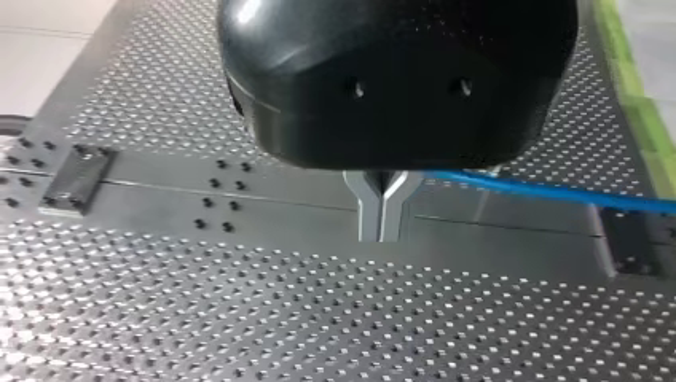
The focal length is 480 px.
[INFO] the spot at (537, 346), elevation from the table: 0.00 meters
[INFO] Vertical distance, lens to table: 0.44 meters
